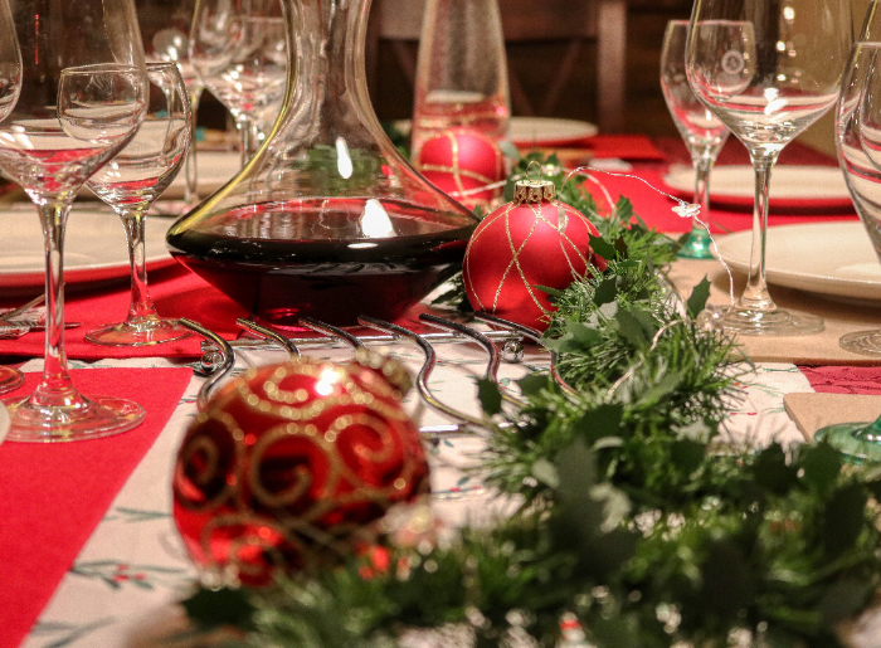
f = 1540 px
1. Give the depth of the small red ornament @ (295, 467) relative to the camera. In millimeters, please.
515 mm.
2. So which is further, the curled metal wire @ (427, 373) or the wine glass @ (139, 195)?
The wine glass.
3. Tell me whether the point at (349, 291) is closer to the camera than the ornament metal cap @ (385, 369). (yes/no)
No.
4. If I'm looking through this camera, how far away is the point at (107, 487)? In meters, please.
0.614 m.
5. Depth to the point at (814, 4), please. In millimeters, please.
843 mm.
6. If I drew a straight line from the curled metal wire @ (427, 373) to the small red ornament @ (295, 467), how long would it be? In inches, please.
6.9 in.
